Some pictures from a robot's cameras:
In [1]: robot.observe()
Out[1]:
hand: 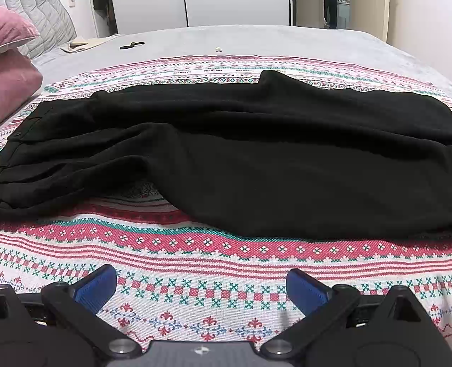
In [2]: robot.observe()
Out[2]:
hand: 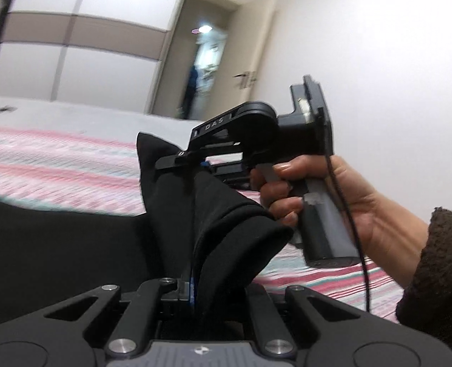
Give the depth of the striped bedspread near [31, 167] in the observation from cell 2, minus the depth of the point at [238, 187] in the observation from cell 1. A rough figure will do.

172 millimetres

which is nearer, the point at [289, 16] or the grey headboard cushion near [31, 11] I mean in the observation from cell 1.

the grey headboard cushion near [31, 11]

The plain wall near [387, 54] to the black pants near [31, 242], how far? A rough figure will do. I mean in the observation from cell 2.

1859 millimetres

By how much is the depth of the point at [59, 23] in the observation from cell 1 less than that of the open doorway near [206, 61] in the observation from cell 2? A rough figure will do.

3034 millimetres

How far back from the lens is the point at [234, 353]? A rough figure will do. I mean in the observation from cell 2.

56 millimetres

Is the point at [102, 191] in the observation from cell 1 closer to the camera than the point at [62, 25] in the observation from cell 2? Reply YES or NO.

YES

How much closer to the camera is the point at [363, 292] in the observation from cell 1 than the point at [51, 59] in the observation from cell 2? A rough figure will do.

1623 millimetres

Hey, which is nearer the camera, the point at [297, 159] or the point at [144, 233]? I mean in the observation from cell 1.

the point at [144, 233]

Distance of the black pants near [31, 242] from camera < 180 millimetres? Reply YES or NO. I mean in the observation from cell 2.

NO

